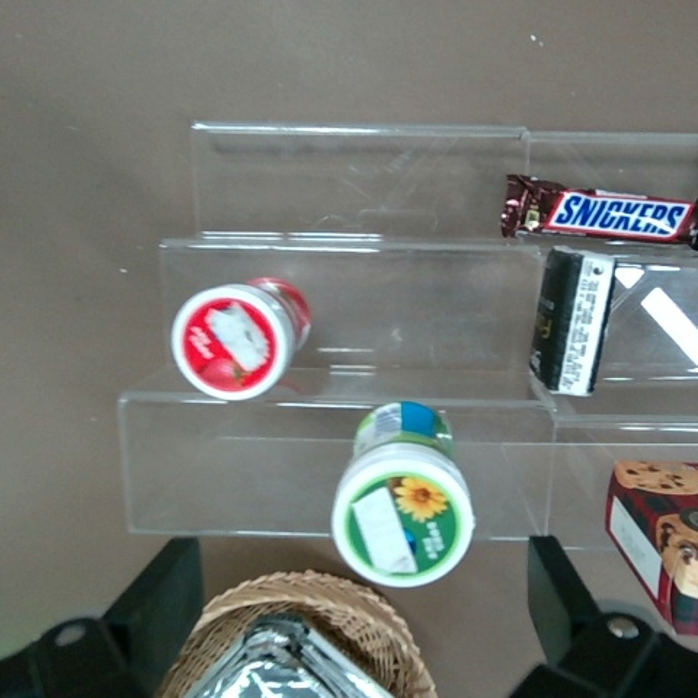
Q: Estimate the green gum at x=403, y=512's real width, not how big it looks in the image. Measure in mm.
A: Approx. 53 mm
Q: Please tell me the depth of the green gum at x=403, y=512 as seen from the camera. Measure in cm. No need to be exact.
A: Approx. 21 cm
